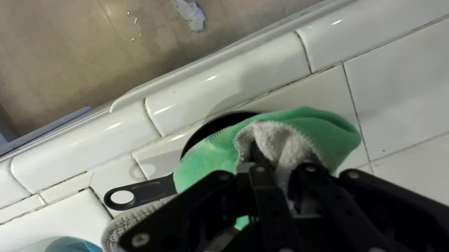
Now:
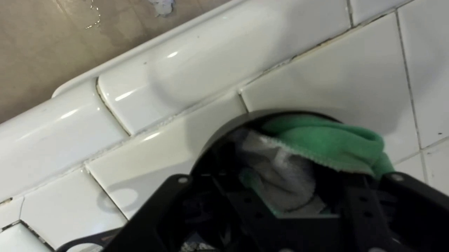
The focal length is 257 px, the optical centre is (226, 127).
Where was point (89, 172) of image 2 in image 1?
[134, 158]
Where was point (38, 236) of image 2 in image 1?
[98, 198]
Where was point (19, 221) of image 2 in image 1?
[89, 187]
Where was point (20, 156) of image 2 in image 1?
[95, 145]
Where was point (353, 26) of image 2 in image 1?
[311, 72]
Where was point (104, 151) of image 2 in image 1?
[145, 145]
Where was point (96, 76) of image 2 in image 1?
[144, 97]
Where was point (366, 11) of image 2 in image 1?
[320, 63]
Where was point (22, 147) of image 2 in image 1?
[97, 139]
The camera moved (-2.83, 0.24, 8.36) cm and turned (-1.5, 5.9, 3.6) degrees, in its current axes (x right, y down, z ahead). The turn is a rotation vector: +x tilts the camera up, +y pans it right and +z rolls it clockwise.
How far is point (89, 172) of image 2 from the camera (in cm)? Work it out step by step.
Same point in image 1: (134, 158)
Lens distortion: small
With the camera's turn undone = (134, 158) rotated by (1.5, -5.9, -3.6) degrees = (105, 159)
Parallax in x = 105 − 89 = 16 px
Pixels from centre = 105 − 226 = -121 px
Depth = (focal length × move right − pixels from centre × move ahead) ÷ parallax = (257 × (-2.83) − (-121) × 8.36) ÷ 16 = (-727.31 − (-1011.56)) ÷ 16 = 284.25 ÷ 16 = 17.8 cm
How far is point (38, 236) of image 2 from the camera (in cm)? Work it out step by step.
Same point in image 1: (98, 198)
Lens distortion: small
With the camera's turn undone = (98, 198) rotated by (1.5, -5.9, -3.6) degrees = (69, 204)
Parallax in y = 204 − 236 = -32 px
Pixels from centre = 204 − 127 = 77 px
Depth = (focal length × move down − pixels from centre × move ahead) ÷ parallax = (257 × 0.24 − 77 × 8.36) ÷ (-32) = (61.68 − 643.72) ÷ (-32) = -582.04 ÷ (-32) = 18.2 cm
